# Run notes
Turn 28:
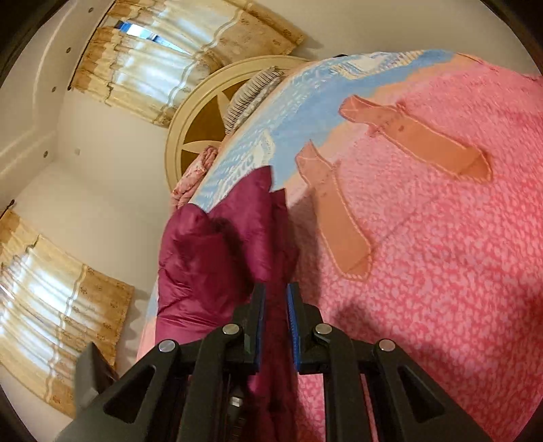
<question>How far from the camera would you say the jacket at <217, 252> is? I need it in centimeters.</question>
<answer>15.8</answer>
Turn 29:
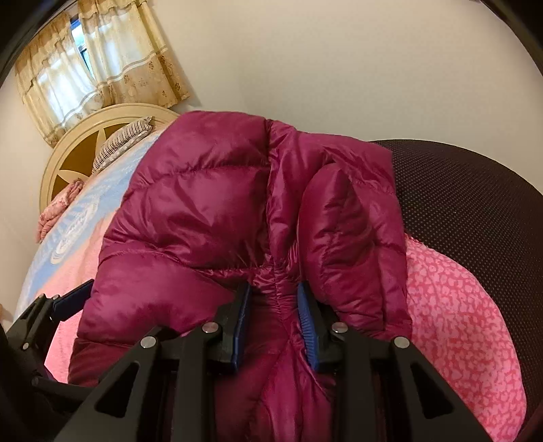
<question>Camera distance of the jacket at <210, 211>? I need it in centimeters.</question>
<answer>11.8</answer>
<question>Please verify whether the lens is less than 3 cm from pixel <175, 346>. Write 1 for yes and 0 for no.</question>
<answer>0</answer>
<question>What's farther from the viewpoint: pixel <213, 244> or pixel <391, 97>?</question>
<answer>pixel <391, 97></answer>
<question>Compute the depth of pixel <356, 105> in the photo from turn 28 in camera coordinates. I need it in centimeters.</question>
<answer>27.0</answer>
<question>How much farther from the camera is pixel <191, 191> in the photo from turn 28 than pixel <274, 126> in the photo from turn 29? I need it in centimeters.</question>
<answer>129.1</answer>
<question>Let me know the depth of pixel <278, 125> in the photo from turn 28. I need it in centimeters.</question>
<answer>55.8</answer>
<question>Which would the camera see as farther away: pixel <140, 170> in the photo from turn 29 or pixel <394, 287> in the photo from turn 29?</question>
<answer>pixel <140, 170> in the photo from turn 29</answer>
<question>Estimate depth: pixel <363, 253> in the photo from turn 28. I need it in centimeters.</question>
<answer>14.5</answer>
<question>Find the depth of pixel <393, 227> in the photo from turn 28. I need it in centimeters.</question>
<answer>13.2</answer>
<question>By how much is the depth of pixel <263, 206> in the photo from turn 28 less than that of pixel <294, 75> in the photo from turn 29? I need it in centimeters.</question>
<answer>84.2</answer>
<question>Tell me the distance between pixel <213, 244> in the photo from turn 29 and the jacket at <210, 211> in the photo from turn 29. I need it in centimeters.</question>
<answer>2.0</answer>
